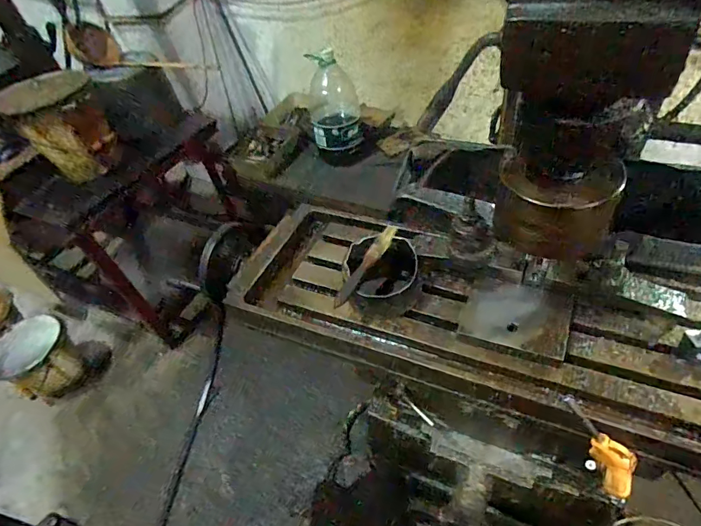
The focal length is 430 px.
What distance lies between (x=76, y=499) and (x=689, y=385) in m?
1.891

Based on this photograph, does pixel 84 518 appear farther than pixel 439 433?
Yes

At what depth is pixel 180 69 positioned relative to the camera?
2.025 m

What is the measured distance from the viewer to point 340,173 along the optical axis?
1.686 meters

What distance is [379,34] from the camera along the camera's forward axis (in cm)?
182.8

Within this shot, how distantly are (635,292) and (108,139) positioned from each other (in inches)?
57.86

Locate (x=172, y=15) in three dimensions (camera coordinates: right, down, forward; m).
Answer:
(-0.731, -1.018, 1.915)

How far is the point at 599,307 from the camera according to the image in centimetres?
50.9

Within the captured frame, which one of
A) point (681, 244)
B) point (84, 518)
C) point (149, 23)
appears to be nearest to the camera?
point (681, 244)

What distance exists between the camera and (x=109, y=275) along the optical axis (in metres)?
1.674

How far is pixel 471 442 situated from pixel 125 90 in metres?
1.411

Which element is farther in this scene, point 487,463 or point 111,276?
point 111,276

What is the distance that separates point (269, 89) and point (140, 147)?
85.0 centimetres

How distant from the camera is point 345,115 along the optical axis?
5.125ft

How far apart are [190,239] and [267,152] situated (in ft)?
1.811

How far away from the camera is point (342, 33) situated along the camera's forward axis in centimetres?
190.1

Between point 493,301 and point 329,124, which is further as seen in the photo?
point 329,124

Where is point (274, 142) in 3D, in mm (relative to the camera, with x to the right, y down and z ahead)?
(-292, -467, 1743)

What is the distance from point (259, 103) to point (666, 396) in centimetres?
210.5

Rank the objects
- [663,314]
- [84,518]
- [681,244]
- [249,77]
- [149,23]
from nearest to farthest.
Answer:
1. [663,314]
2. [681,244]
3. [84,518]
4. [149,23]
5. [249,77]

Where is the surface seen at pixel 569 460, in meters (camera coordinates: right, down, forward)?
(0.300, 0.270, 0.545)

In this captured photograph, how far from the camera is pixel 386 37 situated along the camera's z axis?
1.817m

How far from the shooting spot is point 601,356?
0.495 metres
